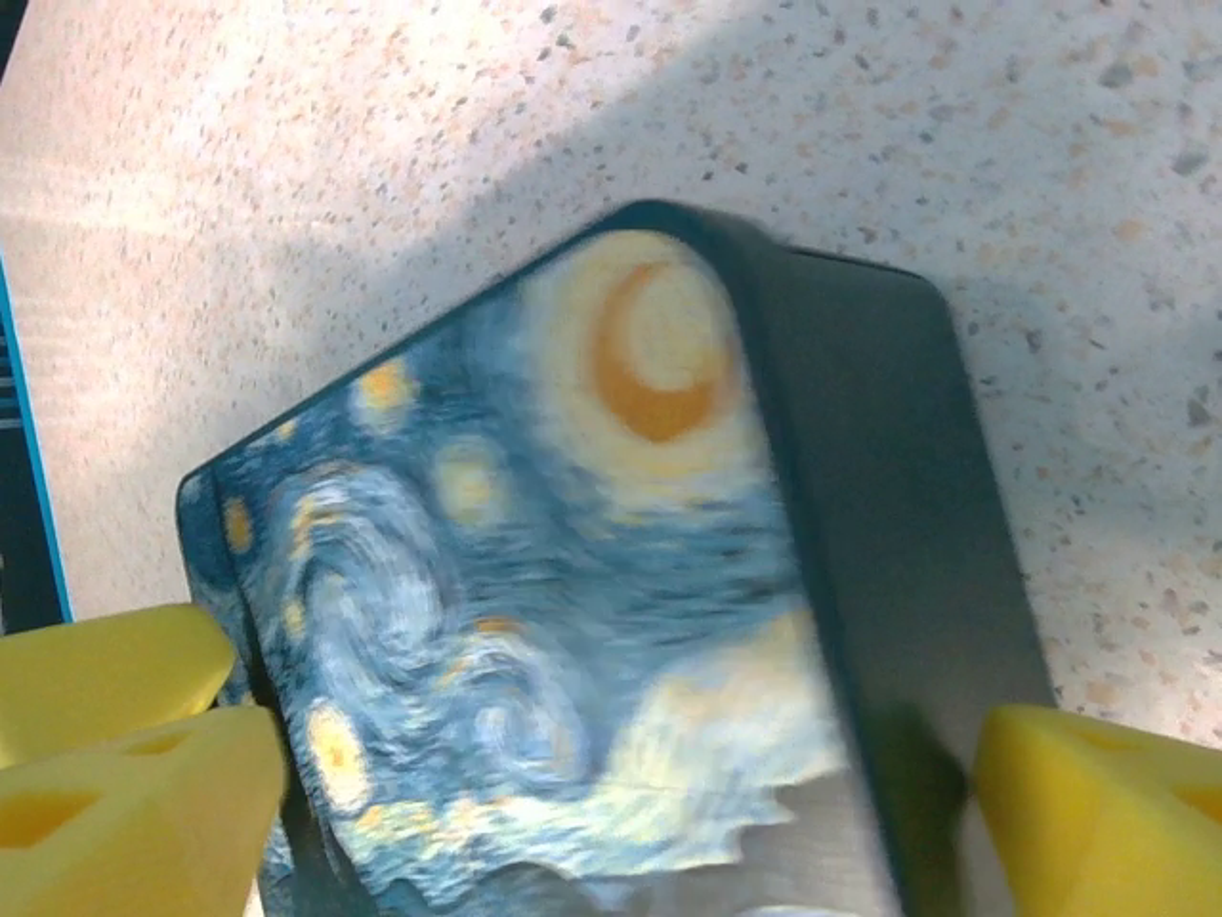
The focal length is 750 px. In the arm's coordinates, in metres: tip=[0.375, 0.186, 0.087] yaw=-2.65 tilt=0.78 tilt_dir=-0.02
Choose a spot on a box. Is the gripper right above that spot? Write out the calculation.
Box: pixel (573, 574)
Going straight down, the gripper lands at: (626, 743)
Error right in the image ~ -0.008 m
Error up in the image ~ 0.020 m
Image right, in the arm's axes = (cos(yaw), sin(yaw)) = (cos(-2.65), sin(-2.65)) = (-0.882, -0.472)
Image up, in the arm's axes = (-sin(yaw), cos(yaw)) = (0.472, -0.882)
Move = error right * image right + error up * image up = -0.008 * (-0.882, -0.472) + 0.020 * (0.472, -0.882) = (0.016, -0.014) m
Target = tip + move = (0.375, 0.186) + (0.016, -0.014) = (0.391, 0.172) m
Distance to move = sqrt(0.016**2 + (-0.014)**2) = 0.021 m
Lined up (within 0.02 m)? 0.021 >= 0.02, so no
